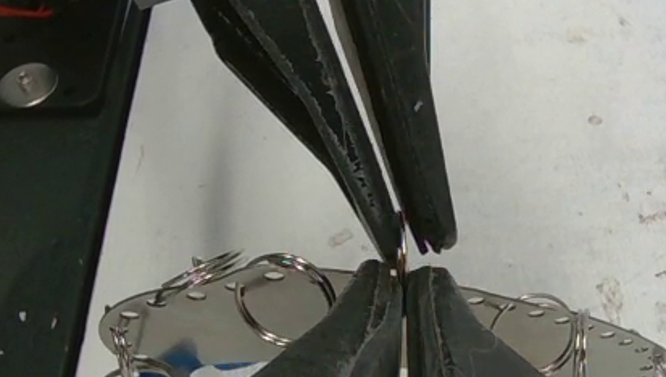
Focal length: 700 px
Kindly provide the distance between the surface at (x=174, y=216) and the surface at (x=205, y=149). 40 millimeters
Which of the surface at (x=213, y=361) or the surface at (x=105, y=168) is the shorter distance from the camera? the surface at (x=213, y=361)
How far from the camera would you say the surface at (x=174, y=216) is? 337 millimeters
